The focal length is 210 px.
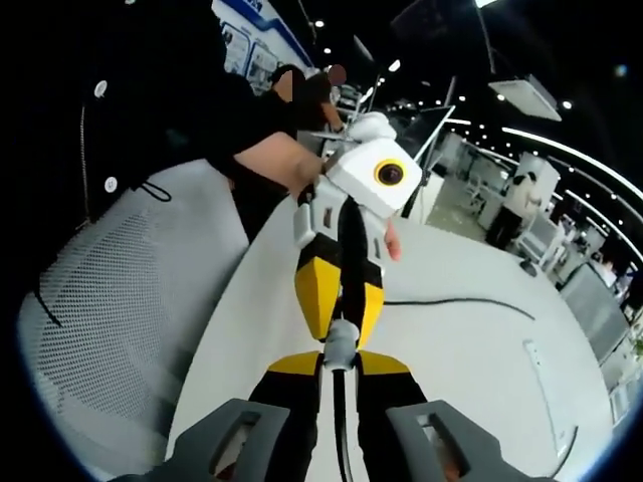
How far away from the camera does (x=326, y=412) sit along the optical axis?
0.564 feet

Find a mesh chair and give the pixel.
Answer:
(112, 321)

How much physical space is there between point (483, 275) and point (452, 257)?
0.354 ft

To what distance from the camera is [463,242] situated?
1.988ft

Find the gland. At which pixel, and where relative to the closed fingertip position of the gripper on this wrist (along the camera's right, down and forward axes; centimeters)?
(342,346), offset (0.3, -0.8, -1.8)

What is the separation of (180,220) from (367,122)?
0.259 metres

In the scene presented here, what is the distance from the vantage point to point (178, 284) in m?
0.221

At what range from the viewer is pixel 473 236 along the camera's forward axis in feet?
8.963

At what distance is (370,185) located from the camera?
0.170m

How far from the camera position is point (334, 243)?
14.8 centimetres

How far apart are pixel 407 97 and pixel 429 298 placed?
4.841 metres

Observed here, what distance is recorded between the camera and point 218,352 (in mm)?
198

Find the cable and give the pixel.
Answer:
(341,427)

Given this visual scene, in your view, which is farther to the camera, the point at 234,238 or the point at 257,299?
the point at 234,238

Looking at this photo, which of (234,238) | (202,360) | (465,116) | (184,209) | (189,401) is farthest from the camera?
(465,116)

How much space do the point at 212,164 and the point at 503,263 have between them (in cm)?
87.6

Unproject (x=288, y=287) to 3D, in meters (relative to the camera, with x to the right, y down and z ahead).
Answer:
(-0.060, 0.057, 0.309)

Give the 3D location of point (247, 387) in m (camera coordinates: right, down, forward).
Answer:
(-0.086, 0.144, 0.177)

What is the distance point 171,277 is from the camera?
0.697ft

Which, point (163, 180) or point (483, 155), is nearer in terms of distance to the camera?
point (163, 180)
